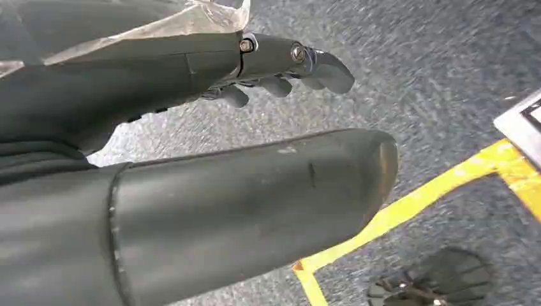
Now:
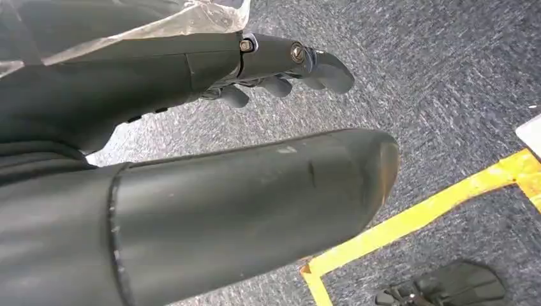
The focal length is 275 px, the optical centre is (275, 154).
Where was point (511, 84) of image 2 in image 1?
[489, 77]
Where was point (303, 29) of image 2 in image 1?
[289, 29]
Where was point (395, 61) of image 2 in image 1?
[379, 58]
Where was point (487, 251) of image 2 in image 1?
[472, 238]
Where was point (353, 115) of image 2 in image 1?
[340, 112]
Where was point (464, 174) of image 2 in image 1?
[448, 165]
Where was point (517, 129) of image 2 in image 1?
[495, 120]
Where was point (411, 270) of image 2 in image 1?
[401, 261]
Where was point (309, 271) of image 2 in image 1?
[301, 268]
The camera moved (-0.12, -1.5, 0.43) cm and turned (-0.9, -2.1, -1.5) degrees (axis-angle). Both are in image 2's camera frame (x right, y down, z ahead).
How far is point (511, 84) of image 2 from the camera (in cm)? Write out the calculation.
In image 1: (489, 77)
Lens distortion: small
Corrected for the turn = (489, 77) rotated by (0.9, 2.1, 1.5) degrees = (509, 76)
Shift in y = 76 - 84 = -8 px, too small to triangulate
Estimated depth ≈ 44.4 cm
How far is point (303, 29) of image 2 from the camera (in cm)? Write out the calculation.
In image 1: (289, 29)
Lens distortion: small
Corrected for the turn = (289, 29) rotated by (0.9, 2.1, 1.5) degrees = (303, 24)
Shift in y = 24 - 29 = -5 px, too small to triangulate
Estimated depth ≈ 67.5 cm
